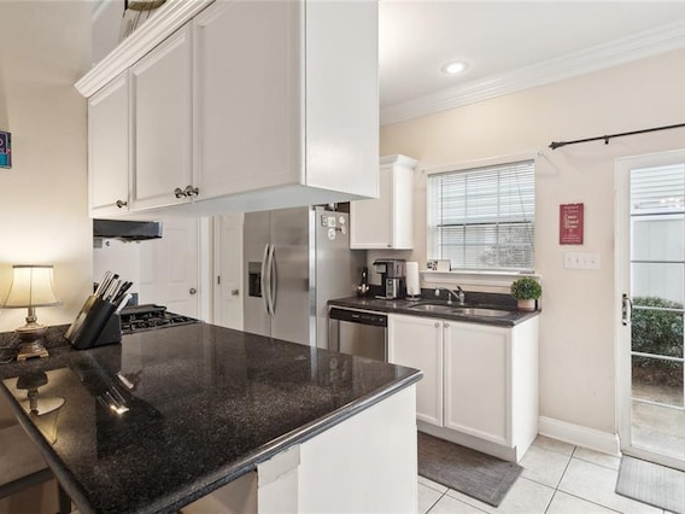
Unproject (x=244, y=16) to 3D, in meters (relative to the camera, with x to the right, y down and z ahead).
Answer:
(-0.30, -0.73, 1.15)

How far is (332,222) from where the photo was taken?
11.0 ft

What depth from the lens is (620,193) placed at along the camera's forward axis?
2617 millimetres

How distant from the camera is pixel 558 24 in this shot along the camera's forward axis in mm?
2357

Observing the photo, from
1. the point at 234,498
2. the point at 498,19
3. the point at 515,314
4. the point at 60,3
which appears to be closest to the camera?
the point at 234,498

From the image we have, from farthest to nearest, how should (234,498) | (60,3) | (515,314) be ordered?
(515,314), (60,3), (234,498)

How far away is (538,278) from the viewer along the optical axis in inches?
114

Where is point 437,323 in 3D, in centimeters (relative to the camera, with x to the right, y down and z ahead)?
(67, 48, 272)

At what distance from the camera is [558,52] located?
2676 millimetres

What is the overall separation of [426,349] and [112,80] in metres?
2.46

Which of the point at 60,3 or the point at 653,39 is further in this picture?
the point at 653,39

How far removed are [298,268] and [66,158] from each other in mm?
1779

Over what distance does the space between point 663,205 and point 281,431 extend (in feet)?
9.35

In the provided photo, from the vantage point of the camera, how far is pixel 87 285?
1842 millimetres

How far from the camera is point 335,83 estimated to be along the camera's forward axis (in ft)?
3.75

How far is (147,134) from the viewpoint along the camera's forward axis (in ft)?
5.02

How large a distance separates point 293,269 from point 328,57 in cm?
224

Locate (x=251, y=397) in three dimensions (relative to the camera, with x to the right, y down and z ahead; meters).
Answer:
(-0.27, 0.41, 1.10)

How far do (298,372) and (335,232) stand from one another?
2.16 meters

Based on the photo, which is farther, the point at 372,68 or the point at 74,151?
the point at 74,151

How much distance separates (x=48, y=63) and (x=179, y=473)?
196 cm

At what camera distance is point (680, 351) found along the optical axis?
2.48 meters
